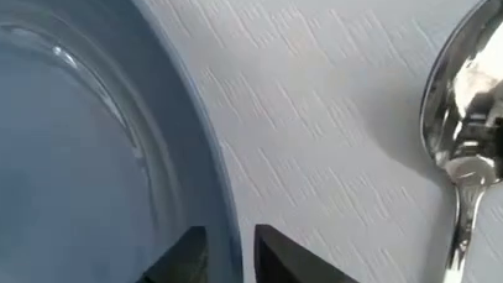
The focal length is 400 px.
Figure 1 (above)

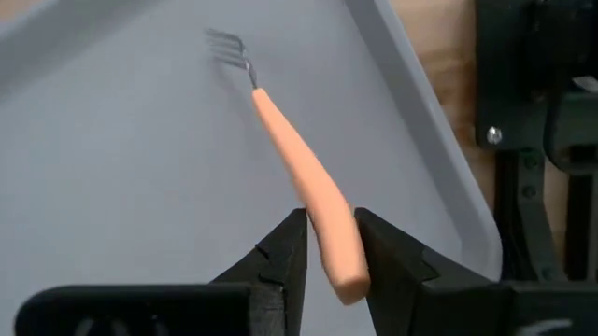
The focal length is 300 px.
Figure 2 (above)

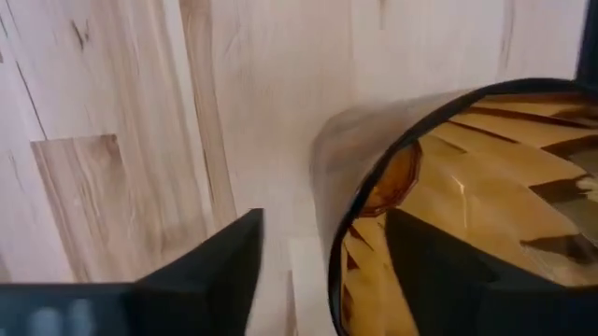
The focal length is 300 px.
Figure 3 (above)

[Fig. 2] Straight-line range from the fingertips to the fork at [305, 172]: 2.0cm.
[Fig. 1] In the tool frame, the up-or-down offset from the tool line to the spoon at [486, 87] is 4.0cm up.
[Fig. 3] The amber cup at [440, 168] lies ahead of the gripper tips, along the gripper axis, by 2.8cm.
